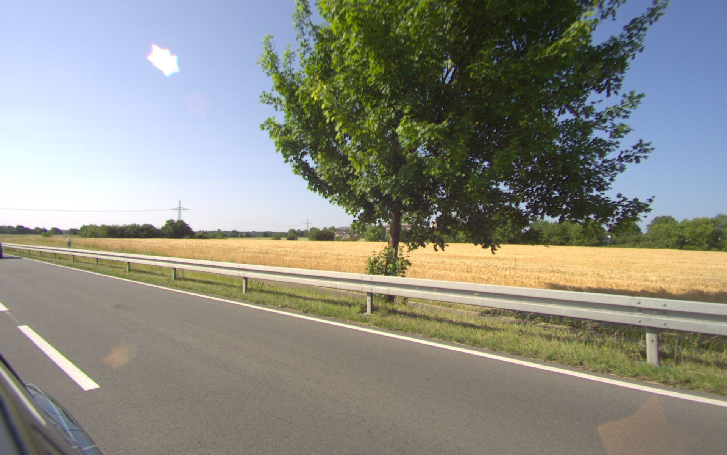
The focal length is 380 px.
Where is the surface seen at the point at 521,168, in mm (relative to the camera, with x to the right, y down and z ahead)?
(4183, -1433, 9637)

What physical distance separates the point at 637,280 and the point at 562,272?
398cm

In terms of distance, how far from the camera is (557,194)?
8533 mm

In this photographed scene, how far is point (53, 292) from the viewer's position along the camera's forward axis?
9.92 metres

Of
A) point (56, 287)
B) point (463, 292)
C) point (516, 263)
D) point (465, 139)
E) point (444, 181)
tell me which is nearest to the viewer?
point (465, 139)

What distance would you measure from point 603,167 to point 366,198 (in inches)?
213

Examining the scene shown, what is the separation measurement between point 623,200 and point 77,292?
1334 cm

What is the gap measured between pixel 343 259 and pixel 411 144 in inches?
793

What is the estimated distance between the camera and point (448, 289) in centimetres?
1523

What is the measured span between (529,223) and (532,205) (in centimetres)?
43

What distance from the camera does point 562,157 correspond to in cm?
888

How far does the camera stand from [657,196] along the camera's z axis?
781 cm

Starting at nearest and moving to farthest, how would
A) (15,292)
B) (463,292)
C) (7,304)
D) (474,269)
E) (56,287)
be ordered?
(7,304), (15,292), (56,287), (463,292), (474,269)

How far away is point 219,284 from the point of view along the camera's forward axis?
1091 centimetres

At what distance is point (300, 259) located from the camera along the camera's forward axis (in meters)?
26.3

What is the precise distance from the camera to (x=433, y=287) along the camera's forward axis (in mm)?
15868

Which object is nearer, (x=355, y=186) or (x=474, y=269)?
(x=355, y=186)

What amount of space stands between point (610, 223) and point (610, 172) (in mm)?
1158

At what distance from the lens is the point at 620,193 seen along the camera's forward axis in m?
8.30

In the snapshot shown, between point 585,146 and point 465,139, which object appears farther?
point 585,146

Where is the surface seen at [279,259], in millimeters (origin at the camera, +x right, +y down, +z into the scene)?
(-5367, 2244, 25825)

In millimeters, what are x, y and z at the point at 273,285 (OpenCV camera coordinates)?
(-2583, 1759, 11549)

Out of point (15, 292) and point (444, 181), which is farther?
point (15, 292)
